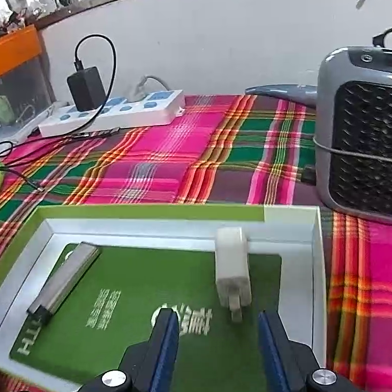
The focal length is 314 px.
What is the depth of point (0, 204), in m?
0.340
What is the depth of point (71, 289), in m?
0.222
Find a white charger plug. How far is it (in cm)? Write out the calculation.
Location: (232, 272)
Edges: (229, 227), (235, 322)
Size in pixels = √((235 − 229)² + (322 − 227)²) = 95 px
Real size ≈ 5.9 cm
Depth = focal length × real size ÷ size in pixels = 314 × 5.9 ÷ 95 = 19.5 cm
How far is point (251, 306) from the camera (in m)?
0.197
